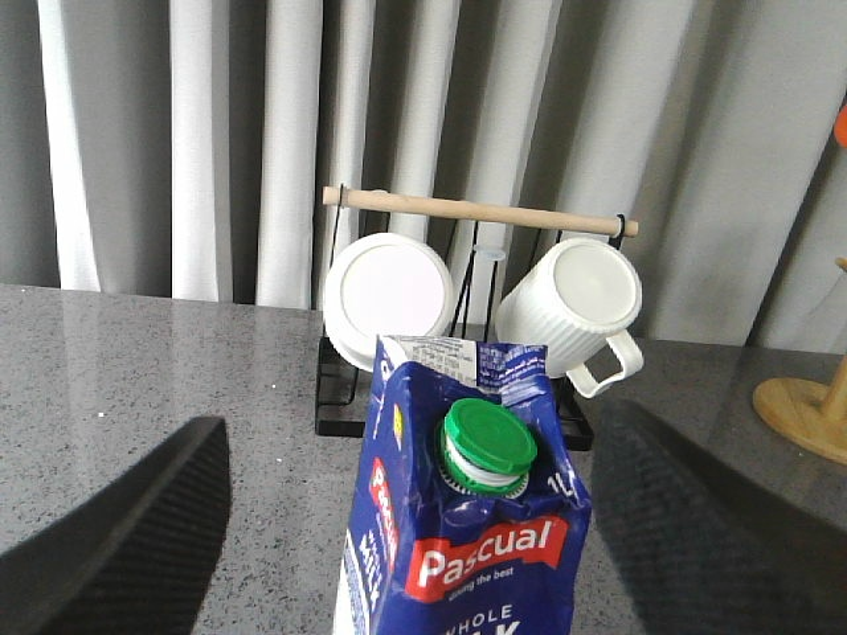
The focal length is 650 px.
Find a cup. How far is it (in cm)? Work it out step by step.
Location: (575, 304)
Edges: (532, 270), (638, 369)
Span in the image = √((638 - 532)² + (369 - 270)²) = 145 px
True span ≈ 10.0 cm
Distance from the camera = focal length × true span / span in the image = 650 × 10.0 / 145 = 44.8 cm
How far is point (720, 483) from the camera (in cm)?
8.4
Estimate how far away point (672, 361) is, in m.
0.696
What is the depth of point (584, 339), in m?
0.453
